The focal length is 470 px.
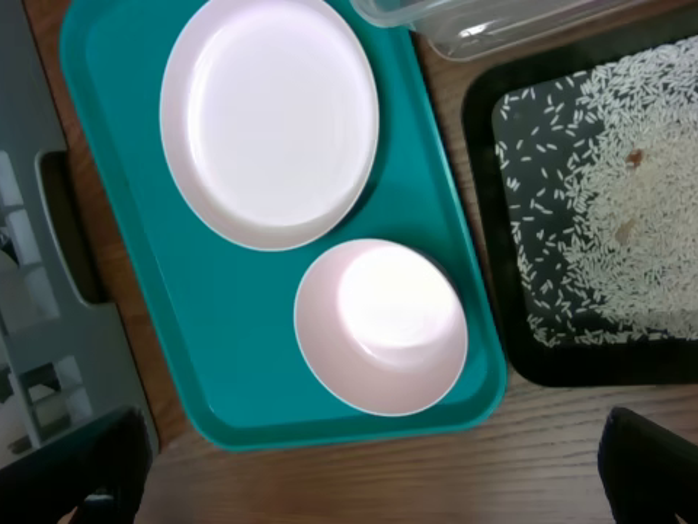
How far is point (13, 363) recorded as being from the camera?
0.400 meters

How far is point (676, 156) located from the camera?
0.825 feet

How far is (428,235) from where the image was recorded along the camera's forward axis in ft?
1.068

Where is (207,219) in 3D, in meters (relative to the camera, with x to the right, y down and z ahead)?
(-0.114, -0.035, 0.387)

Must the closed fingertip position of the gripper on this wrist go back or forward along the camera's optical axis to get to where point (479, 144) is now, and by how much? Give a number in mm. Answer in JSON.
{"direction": "forward", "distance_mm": 197}

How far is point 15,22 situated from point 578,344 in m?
0.548

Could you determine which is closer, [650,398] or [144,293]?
[650,398]

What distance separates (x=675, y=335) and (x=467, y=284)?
5.00 inches

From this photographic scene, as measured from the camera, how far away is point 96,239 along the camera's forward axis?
47.7 cm

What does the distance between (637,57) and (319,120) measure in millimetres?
201

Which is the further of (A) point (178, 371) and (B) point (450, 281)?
(A) point (178, 371)

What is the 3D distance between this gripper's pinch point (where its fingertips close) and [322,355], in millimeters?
265

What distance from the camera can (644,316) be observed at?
0.276m

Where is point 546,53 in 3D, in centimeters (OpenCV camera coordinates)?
(11.2, -11.9, 26.2)

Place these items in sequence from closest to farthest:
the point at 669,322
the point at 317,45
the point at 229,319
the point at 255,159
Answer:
the point at 669,322, the point at 317,45, the point at 255,159, the point at 229,319

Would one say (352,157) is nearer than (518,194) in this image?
No

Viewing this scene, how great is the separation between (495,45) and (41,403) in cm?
45.1

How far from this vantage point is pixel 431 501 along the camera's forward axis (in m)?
0.372

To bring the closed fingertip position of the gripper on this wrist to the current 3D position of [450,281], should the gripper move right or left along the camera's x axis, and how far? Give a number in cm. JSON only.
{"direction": "right", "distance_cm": 6.3}

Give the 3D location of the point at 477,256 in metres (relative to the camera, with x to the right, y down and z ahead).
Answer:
(0.086, -0.003, 0.312)

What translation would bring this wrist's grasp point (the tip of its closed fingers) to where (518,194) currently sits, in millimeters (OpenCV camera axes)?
(103, -77, 198)

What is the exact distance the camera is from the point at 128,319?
0.483 metres

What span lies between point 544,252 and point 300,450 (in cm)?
27.1

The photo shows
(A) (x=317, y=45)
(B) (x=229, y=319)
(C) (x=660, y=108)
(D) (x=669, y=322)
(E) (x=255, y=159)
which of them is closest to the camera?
(C) (x=660, y=108)

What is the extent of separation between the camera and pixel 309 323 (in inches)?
14.01

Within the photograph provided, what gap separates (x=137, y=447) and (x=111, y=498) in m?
0.010

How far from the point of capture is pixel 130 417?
0.301 ft
